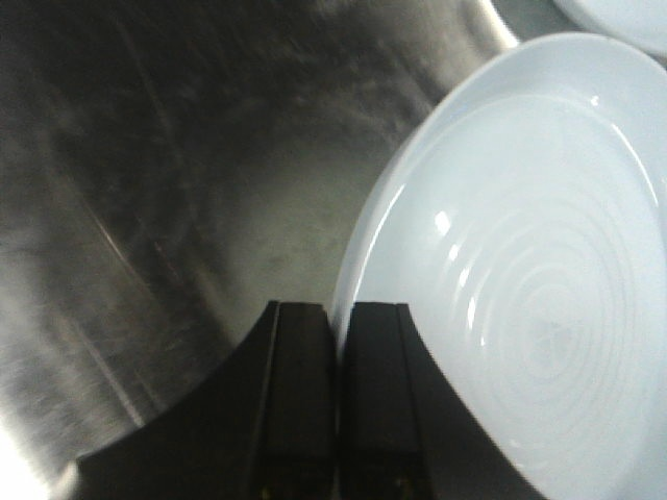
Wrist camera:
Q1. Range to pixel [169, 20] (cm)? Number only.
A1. 22

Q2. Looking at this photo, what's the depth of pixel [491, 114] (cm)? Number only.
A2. 15

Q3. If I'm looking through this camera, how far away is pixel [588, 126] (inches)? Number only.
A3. 6

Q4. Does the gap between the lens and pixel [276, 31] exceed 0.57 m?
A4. No

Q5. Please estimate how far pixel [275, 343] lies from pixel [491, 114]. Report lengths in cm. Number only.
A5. 9

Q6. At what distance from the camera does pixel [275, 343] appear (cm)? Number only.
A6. 9

